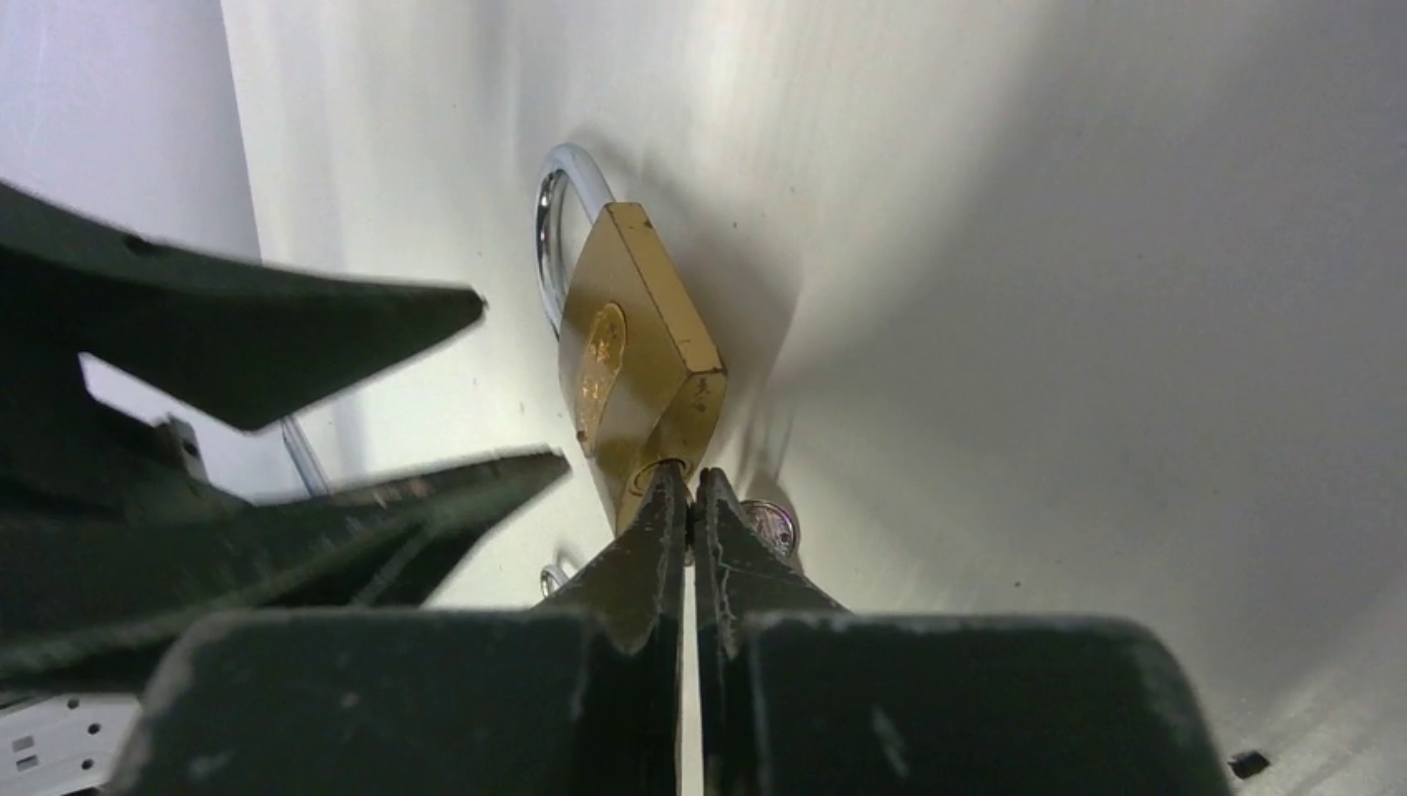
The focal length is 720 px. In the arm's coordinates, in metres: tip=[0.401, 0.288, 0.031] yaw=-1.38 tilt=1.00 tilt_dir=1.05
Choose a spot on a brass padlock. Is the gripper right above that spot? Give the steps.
Brass padlock: pixel (642, 368)
Spot straight below the gripper: (768, 455)
Gap right in the image ≈ -0.010 m
Gap up in the image ≈ 0.022 m
Image right, in the arm's axes = (cos(yaw), sin(yaw)) = (cos(-1.38), sin(-1.38)) = (0.190, -0.982)
Image up, in the arm's axes = (-sin(yaw), cos(yaw)) = (0.982, 0.190)
Move = gap right × image right + gap up × image up = -0.010 × (0.190, -0.982) + 0.022 × (0.982, 0.190) = (0.020, 0.014) m
Goal = tip + move = (0.401, 0.288) + (0.020, 0.014) = (0.421, 0.302) m
Length of the move = √(0.020² + 0.014²) = 0.024 m
Lined up (within 0.02 m)? 0.024 ≥ 0.02, so no
